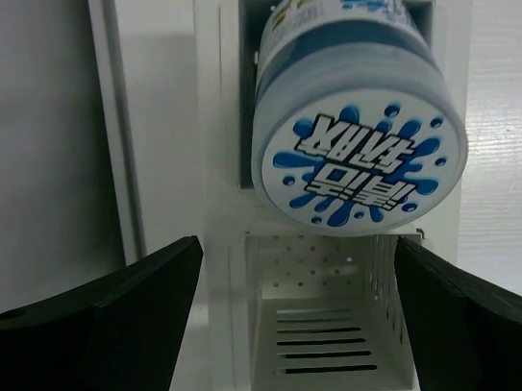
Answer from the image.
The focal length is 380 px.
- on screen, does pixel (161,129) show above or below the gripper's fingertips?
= above
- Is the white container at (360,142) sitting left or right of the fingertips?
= right
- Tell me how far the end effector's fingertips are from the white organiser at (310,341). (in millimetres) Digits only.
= 85
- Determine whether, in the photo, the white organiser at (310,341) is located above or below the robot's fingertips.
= below
